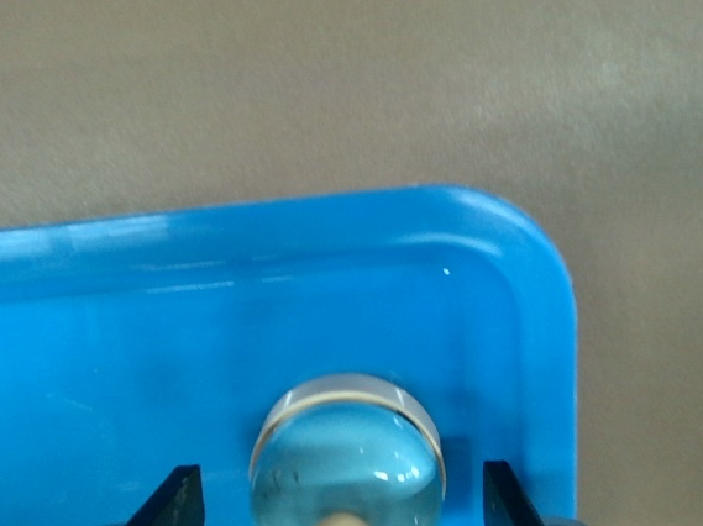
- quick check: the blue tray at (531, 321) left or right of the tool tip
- right
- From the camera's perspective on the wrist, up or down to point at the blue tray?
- In the picture, up.
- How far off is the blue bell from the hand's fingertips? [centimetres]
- My estimate: 4.0 centimeters.
